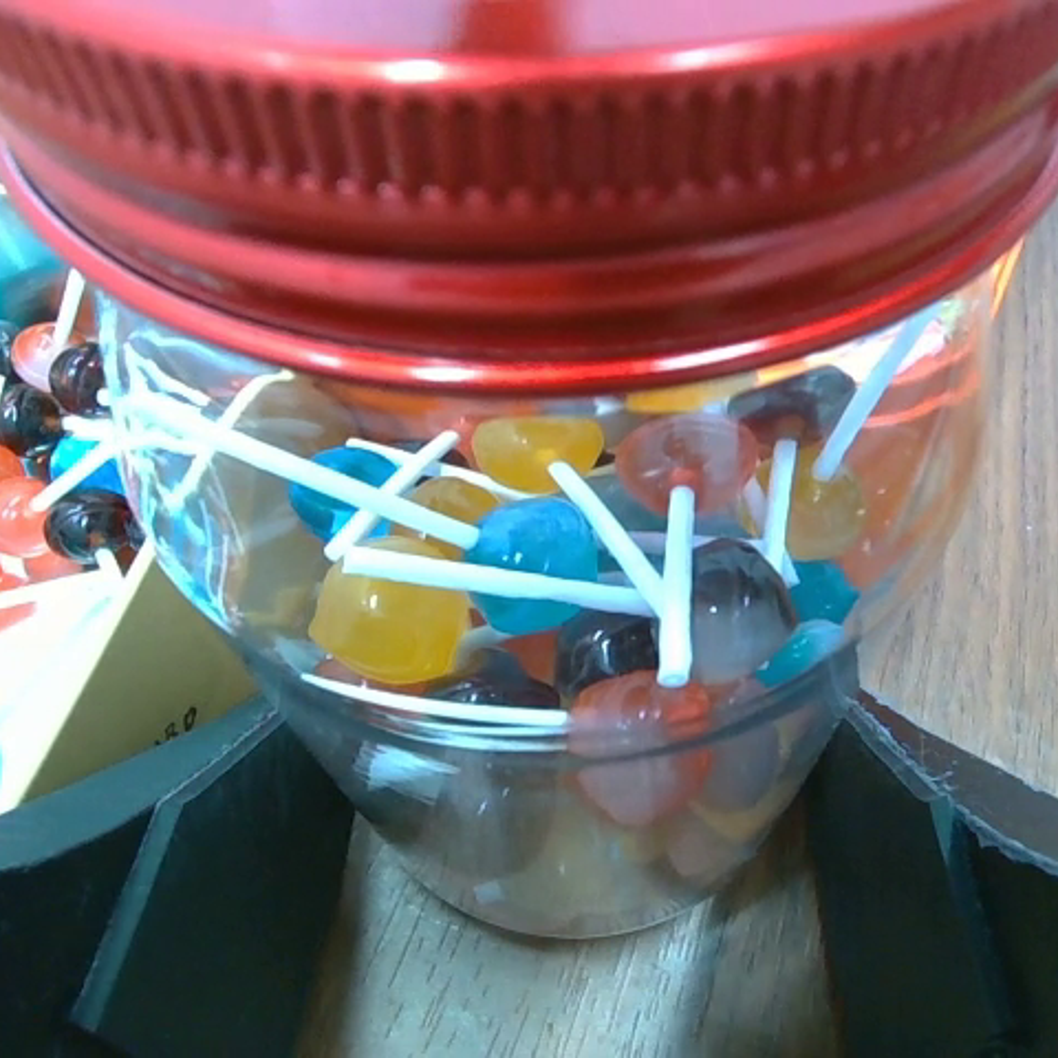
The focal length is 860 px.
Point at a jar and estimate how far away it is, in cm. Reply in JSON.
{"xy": [543, 331], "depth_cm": 4.9}
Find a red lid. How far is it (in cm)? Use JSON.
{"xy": [470, 192], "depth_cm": 4.3}
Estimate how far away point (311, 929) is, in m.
0.118
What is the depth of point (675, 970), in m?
0.129
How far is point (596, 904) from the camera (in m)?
0.111
